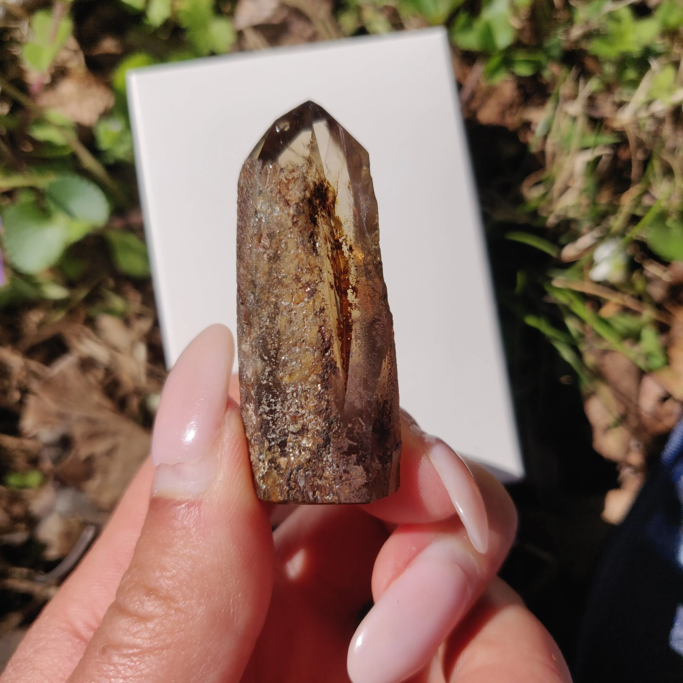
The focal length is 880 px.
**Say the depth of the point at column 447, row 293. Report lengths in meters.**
~0.177 m

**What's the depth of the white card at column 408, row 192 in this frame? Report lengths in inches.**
~7.0 in

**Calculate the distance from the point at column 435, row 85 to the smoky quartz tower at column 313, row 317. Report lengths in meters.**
~0.080 m

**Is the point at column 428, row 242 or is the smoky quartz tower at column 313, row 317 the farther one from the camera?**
the point at column 428, row 242

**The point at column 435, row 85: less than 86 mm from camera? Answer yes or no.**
no

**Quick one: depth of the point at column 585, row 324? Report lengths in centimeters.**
~20.7 cm

